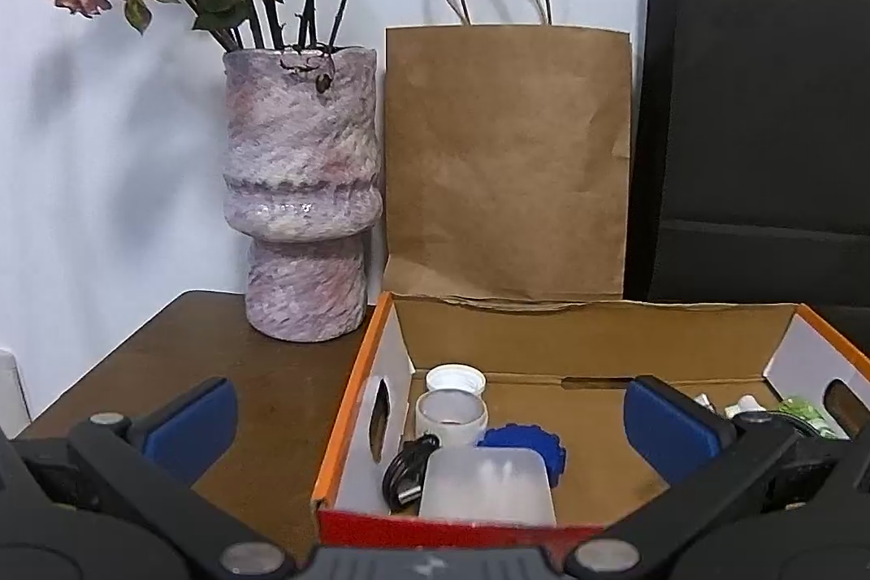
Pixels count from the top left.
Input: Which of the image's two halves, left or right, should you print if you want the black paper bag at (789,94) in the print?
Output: right
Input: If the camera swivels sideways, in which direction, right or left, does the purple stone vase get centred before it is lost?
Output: left
